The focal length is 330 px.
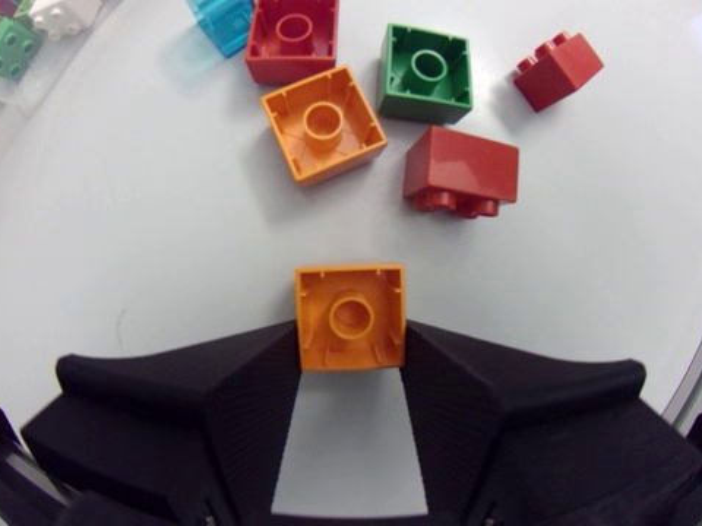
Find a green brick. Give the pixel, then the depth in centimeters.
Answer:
(424, 72), 10.8 centimeters

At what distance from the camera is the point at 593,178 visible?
0.130 meters

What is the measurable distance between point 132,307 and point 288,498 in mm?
115

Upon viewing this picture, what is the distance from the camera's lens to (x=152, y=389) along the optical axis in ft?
0.121

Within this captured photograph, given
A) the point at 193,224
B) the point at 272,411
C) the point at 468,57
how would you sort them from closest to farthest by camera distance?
the point at 272,411
the point at 468,57
the point at 193,224

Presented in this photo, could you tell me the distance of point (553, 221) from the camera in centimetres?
13.0

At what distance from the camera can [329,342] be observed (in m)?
0.101

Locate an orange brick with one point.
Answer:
[351, 316]

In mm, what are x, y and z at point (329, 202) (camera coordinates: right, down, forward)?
(-8, -22, 121)

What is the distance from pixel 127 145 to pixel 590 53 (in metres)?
0.207

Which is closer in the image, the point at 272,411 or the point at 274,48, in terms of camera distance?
the point at 272,411

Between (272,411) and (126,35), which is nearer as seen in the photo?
(272,411)

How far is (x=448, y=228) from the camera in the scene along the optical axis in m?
0.126

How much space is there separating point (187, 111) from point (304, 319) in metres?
0.096

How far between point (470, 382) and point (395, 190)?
0.086m

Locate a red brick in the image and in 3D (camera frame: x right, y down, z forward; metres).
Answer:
(461,167), at (0.034, -0.029, 0.093)

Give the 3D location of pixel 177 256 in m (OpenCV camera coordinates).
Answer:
(-0.068, -0.002, 0.118)

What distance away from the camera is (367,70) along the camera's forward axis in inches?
4.67

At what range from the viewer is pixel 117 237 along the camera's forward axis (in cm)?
11.6

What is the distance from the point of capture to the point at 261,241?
0.121 meters
